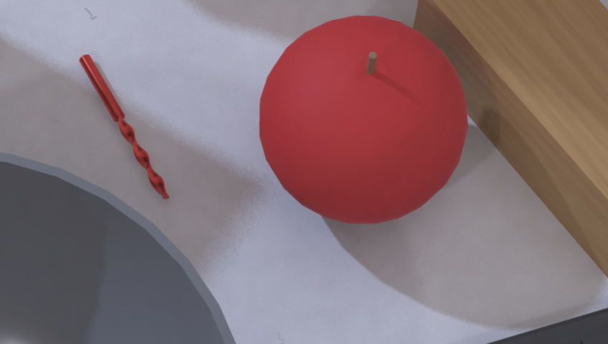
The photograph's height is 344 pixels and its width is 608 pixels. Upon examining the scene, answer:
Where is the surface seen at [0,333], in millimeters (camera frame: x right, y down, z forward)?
(-100, 53, 503)

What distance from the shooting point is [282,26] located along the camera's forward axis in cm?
57.5

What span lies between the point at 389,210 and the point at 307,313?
0.159 ft

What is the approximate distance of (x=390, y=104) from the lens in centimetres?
48.9

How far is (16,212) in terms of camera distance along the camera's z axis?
0.480 meters

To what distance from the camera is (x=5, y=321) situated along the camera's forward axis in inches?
19.75

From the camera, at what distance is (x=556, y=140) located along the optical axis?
20.15 inches

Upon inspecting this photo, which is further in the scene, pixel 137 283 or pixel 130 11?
pixel 130 11

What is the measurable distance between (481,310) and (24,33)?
197mm

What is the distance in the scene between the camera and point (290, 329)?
1.711 feet

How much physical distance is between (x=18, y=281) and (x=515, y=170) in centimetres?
18.1

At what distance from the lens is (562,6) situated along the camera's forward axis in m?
0.535

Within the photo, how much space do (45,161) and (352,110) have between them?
12.4 cm

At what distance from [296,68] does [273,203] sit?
0.062 meters

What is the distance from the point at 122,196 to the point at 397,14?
0.126 m

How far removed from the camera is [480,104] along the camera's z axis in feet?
1.797

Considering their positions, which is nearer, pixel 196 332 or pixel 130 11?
pixel 196 332

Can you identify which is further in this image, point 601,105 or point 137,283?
point 601,105

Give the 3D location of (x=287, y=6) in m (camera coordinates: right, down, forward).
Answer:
(-0.006, -0.063, 0.579)

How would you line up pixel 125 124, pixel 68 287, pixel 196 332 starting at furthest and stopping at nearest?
pixel 125 124, pixel 68 287, pixel 196 332

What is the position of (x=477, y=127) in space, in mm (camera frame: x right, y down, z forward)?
(63, -16, 559)

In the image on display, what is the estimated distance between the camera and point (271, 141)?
50.6 cm

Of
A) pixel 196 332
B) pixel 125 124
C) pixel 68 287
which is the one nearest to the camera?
pixel 196 332
